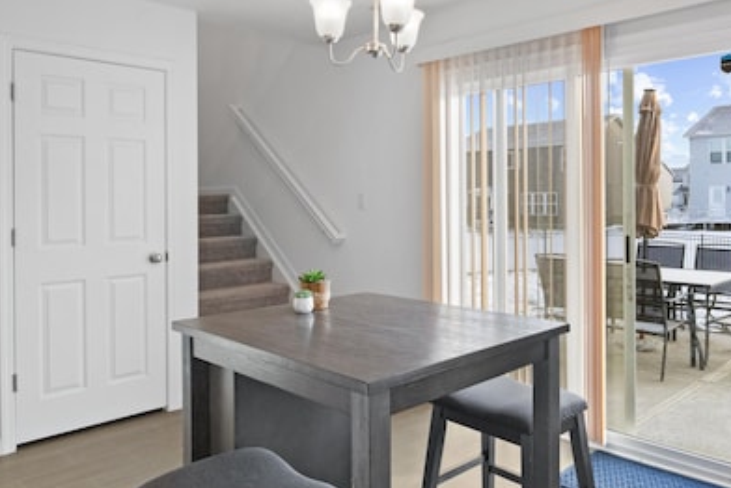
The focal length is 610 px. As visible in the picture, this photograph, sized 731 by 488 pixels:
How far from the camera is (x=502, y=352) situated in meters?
1.59

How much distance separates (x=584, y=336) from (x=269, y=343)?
1.92 metres

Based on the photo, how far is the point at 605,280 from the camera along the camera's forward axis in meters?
2.95

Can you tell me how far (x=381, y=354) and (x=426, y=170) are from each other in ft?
7.73

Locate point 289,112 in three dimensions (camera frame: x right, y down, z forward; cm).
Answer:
(-59, -106, 499)

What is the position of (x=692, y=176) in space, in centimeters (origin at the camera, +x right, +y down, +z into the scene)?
(221, -46, 387)

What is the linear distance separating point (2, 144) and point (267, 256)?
2225 millimetres

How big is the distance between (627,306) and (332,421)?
165 cm

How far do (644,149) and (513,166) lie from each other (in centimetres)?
83

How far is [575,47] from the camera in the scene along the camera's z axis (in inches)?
116

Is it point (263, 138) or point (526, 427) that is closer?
point (526, 427)

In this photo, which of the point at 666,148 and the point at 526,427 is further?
the point at 666,148

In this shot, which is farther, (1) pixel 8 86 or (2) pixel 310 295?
(1) pixel 8 86

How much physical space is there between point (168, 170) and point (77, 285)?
84 centimetres

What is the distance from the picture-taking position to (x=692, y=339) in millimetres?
3868

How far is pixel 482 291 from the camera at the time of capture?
346 centimetres

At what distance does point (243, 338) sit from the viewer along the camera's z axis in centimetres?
175

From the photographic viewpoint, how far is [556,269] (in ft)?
10.3

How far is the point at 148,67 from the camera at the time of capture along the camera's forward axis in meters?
3.79

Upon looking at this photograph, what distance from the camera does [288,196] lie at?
503 cm

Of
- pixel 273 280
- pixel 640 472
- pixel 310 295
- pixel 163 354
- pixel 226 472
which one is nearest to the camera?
pixel 226 472

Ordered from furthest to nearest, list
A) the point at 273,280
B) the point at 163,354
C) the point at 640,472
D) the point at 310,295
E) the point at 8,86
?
the point at 273,280
the point at 163,354
the point at 8,86
the point at 640,472
the point at 310,295

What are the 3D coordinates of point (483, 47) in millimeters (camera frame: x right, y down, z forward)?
(664, -1100, 3313)
